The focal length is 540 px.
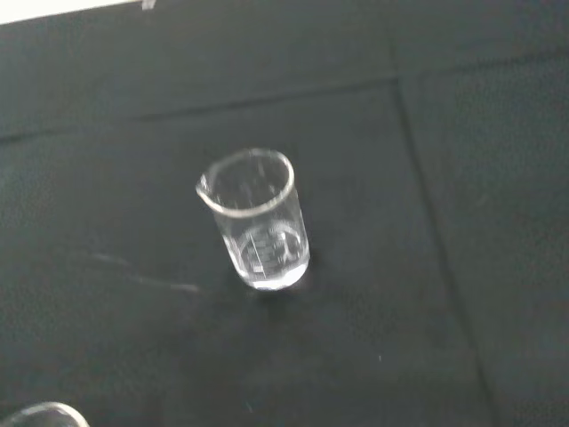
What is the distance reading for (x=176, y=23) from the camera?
0.79 metres

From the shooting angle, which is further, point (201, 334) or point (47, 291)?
point (47, 291)

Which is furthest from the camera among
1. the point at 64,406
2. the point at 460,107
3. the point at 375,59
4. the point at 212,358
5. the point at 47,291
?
the point at 375,59

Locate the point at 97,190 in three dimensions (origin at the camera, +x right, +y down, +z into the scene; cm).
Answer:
(-19.6, -2.4, 56.6)

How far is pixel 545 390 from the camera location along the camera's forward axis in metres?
0.35

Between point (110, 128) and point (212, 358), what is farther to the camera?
point (110, 128)

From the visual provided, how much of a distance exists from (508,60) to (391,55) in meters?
0.13

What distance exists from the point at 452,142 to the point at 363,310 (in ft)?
0.67

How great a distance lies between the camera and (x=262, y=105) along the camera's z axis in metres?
0.62

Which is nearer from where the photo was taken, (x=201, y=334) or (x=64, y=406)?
(x=64, y=406)

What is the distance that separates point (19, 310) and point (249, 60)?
0.40 meters

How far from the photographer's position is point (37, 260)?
1.678 ft

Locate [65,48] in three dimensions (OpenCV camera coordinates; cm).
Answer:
(-32.3, -24.2, 80.0)

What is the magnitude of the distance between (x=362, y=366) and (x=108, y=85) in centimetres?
50.9

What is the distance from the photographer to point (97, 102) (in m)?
0.68

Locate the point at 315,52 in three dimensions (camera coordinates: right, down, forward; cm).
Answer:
(3.5, -20.0, 67.2)

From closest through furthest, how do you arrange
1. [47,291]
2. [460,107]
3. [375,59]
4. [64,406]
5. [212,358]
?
1. [64,406]
2. [212,358]
3. [47,291]
4. [460,107]
5. [375,59]

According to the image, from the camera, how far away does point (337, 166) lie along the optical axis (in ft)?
1.73

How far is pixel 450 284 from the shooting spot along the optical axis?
41.4cm

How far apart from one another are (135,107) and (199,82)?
83mm

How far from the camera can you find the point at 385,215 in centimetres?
47.2

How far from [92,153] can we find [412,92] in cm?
35.7

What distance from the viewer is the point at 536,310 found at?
387mm
